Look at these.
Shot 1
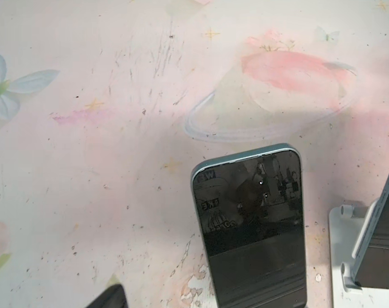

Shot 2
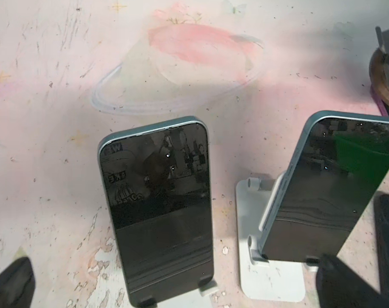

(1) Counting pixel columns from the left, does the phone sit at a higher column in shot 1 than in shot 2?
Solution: yes
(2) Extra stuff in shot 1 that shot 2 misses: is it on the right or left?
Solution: left
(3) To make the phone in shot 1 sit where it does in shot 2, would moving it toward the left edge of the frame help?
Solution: yes
